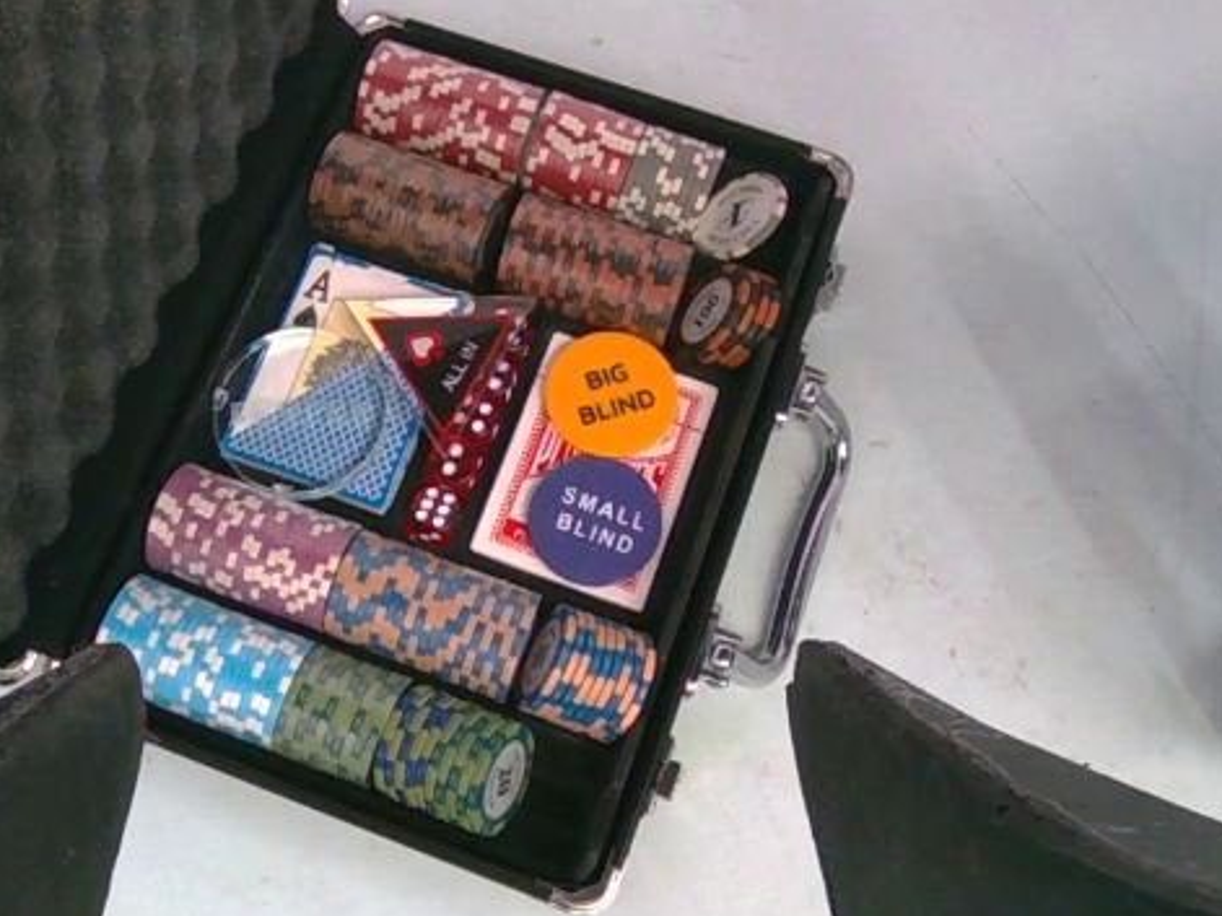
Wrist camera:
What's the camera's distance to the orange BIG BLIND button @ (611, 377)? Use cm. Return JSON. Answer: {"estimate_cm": 41.0}
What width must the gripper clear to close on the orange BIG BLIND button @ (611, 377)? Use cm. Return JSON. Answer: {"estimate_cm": 4.7}
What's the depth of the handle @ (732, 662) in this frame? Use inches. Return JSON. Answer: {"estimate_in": 15.3}
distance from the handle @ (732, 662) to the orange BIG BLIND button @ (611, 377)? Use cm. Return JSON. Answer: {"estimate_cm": 11.2}
